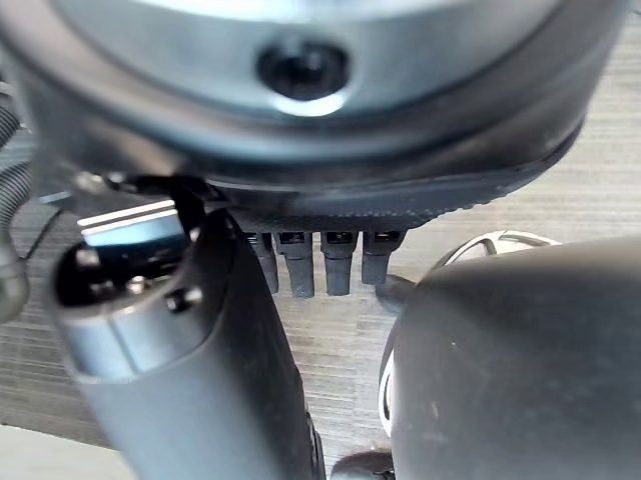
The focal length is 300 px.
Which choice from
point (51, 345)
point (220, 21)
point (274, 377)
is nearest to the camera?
point (220, 21)

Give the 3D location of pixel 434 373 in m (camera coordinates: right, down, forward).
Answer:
(0.034, 0.037, 0.091)

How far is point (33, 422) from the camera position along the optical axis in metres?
0.613

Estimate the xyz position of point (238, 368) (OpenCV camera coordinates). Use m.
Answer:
(-0.015, 0.022, 0.056)

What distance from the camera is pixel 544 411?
6.1 cm

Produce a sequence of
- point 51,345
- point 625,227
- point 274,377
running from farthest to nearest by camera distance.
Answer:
point 51,345 → point 625,227 → point 274,377

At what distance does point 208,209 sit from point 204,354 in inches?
1.20

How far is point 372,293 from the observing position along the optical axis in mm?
601

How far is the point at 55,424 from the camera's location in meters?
0.603

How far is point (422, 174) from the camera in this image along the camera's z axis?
0.201ft

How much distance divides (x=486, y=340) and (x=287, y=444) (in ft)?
0.184

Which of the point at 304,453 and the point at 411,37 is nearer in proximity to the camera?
the point at 411,37

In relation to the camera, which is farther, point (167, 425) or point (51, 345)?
point (51, 345)

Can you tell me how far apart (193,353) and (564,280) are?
0.083 metres

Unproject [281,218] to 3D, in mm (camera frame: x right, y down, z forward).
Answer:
(-10, -9, 81)

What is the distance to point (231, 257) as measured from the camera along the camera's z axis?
0.060 meters

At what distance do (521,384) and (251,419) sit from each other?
0.059 m

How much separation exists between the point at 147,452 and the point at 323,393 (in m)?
0.604

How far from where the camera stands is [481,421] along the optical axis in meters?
0.070

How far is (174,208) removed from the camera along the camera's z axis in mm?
52

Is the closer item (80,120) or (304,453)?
(80,120)

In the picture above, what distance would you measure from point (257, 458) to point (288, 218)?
0.180ft

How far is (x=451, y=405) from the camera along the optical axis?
0.080 metres
